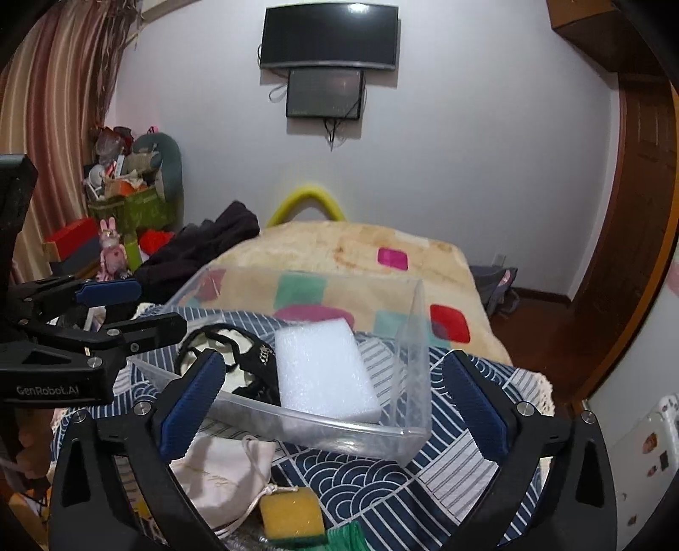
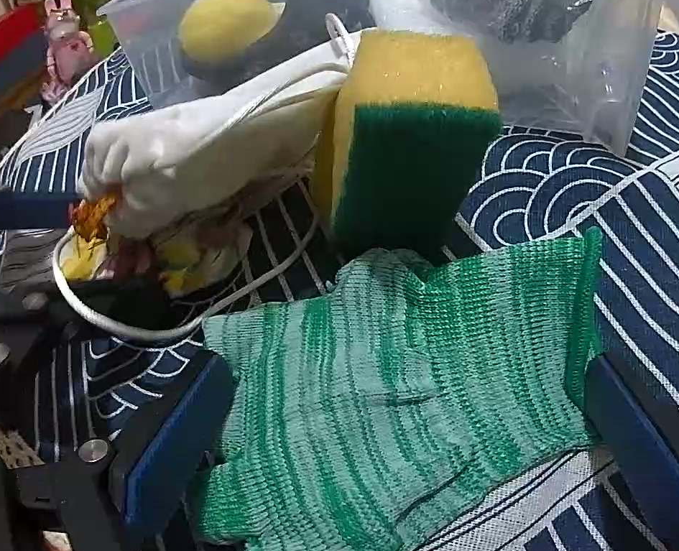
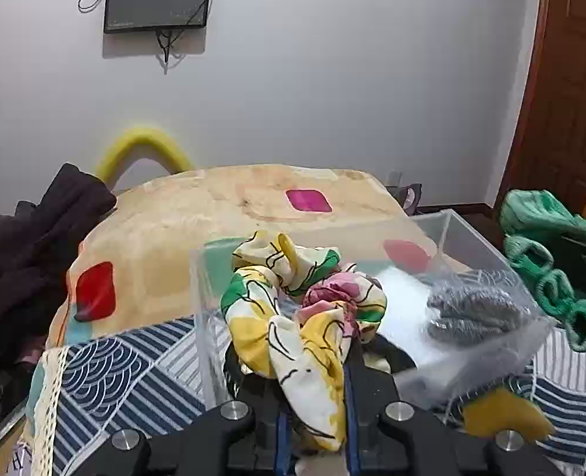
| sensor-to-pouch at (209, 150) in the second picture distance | 11.1 cm |
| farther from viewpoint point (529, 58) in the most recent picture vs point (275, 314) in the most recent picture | point (529, 58) in the most recent picture |
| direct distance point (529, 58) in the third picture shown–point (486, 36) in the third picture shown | 37.3 cm |
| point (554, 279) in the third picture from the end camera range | 147.5 cm |
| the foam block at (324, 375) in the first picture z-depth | 21.4 cm |
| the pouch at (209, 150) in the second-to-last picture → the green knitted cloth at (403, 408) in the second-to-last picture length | 8.2 cm |
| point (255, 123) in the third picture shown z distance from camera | 147.0 cm |
